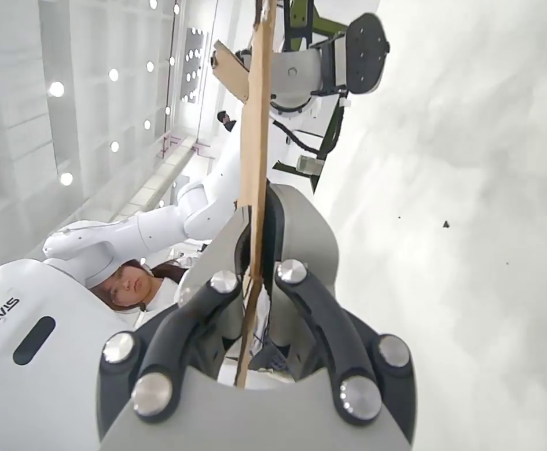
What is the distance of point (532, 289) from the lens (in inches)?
7.21

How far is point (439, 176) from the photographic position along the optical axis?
11.62 inches

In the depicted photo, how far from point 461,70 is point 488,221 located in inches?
6.73

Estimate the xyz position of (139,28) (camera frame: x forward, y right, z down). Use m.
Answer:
(4.976, -2.672, -3.901)

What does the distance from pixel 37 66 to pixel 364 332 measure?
5.384 metres

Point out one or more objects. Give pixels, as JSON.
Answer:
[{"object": "thin strip", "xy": [257, 113]}]

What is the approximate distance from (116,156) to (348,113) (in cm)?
621.8

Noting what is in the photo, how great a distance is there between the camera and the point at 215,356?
3.38 inches

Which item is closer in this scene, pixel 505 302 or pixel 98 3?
pixel 505 302

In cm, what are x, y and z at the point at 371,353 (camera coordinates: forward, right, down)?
(7.2, 2.5, 3.3)

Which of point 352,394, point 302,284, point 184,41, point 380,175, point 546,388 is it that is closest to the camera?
point 352,394

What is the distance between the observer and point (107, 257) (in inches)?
22.51

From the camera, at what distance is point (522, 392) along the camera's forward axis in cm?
17.8

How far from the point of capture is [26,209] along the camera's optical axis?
4.068m

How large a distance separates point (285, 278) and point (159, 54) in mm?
7316

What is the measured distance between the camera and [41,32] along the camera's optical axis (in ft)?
11.342

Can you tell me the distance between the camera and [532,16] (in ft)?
0.639

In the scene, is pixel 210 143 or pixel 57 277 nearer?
pixel 57 277
